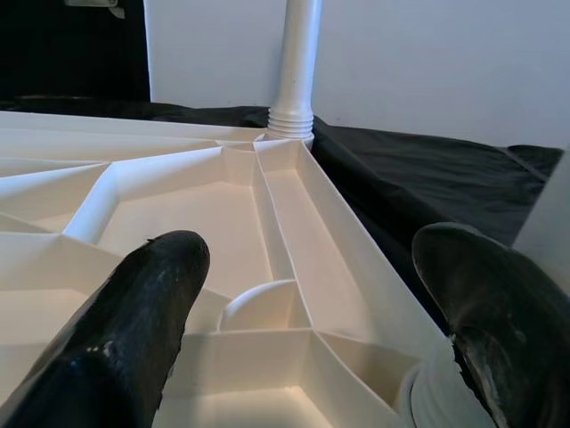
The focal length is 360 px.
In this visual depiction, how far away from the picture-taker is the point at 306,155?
0.365 meters

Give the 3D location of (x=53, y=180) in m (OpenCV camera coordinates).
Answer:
(-0.148, -0.019, 0.228)

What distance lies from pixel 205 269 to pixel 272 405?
0.070 metres

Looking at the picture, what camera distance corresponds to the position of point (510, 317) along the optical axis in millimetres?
65

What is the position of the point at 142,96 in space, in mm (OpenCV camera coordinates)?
(-238, -188, 595)

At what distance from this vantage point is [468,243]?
0.083m

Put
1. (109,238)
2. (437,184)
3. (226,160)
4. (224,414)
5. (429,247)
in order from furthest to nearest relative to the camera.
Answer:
(437,184), (226,160), (109,238), (224,414), (429,247)

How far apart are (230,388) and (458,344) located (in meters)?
0.094

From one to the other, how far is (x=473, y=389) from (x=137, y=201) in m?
0.247

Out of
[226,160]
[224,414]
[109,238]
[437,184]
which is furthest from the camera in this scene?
[437,184]

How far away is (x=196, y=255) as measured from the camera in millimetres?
92

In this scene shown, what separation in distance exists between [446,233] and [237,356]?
0.291 ft

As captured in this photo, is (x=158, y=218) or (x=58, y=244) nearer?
(x=58, y=244)

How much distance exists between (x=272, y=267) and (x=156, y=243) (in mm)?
130

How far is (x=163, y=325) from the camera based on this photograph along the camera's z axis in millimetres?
69

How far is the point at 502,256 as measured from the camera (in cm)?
7.7

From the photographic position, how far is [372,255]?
0.654 feet

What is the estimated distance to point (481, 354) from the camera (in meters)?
0.070

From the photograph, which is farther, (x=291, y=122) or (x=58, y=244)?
(x=291, y=122)

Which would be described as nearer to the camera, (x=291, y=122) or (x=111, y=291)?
(x=111, y=291)

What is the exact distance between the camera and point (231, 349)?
0.440 ft

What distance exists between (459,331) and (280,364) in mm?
82

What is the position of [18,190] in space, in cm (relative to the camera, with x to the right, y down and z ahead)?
(-16.4, -1.2, 21.9)
